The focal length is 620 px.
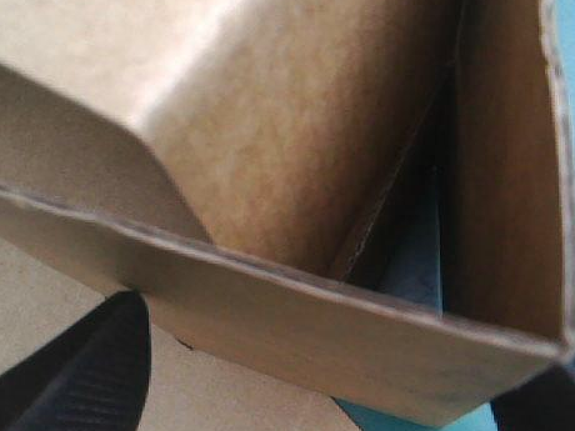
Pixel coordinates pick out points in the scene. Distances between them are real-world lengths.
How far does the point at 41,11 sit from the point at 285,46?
0.097 ft

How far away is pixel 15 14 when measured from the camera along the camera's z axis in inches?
2.69

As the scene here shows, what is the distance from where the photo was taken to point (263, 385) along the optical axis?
239 millimetres

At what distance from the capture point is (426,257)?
23.9cm

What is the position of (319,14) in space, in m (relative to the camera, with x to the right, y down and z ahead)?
(0.004, -0.028, 0.085)

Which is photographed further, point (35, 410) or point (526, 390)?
point (526, 390)

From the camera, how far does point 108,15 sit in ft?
0.220

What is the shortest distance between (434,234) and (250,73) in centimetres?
17.8

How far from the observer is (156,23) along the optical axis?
66 mm

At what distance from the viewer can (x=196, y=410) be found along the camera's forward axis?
0.240 meters

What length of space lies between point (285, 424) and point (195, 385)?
0.037 meters

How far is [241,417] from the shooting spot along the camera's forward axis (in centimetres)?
23.6

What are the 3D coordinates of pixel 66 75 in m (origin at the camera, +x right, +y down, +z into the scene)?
(-0.023, -0.015, 0.065)

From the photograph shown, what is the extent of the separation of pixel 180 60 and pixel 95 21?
0.011 metres

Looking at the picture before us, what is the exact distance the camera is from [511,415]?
0.364 feet

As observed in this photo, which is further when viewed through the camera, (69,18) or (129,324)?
(129,324)

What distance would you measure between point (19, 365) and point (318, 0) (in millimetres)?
67

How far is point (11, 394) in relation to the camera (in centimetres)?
8.5

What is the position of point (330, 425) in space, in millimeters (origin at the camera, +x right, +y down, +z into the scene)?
(16, 76, 231)
